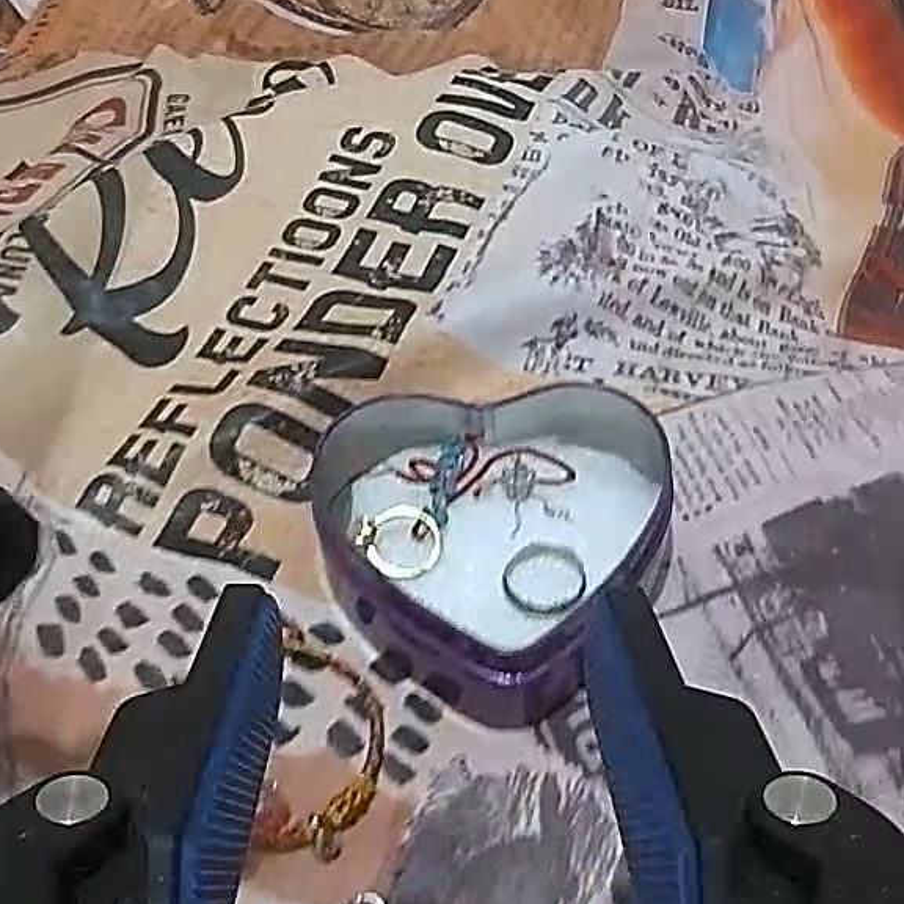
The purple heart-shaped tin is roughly 9.1 cm across.
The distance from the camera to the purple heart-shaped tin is 22.9 cm.
